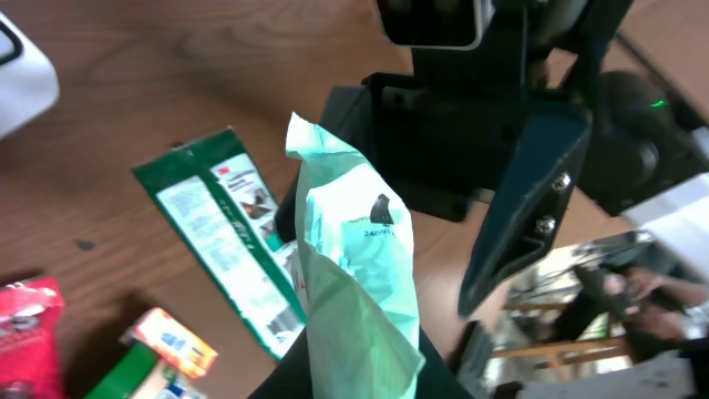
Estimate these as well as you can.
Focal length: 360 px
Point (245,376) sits 6 centimetres from the camera.
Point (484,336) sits 69 centimetres from the camera.
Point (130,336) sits 32 centimetres from the camera.
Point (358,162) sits 9 centimetres from the camera.
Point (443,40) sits 14 centimetres from the camera.
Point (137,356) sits 30 centimetres from the camera.
